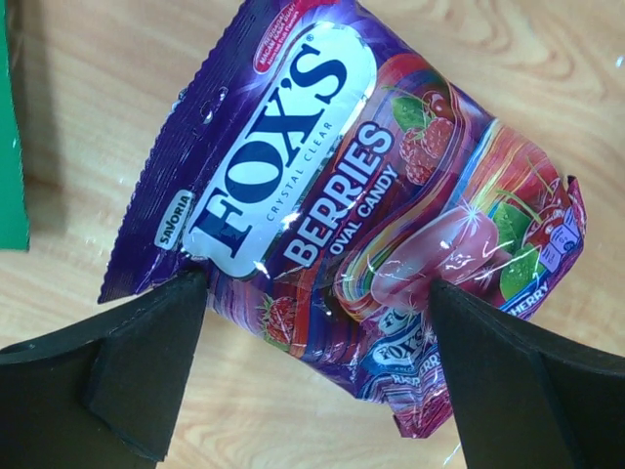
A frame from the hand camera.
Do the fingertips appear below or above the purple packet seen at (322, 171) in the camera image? below
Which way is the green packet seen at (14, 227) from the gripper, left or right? left
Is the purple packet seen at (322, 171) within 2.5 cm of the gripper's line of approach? no
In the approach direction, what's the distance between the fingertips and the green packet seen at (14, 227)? 0.7 cm
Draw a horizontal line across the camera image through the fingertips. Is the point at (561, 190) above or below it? above
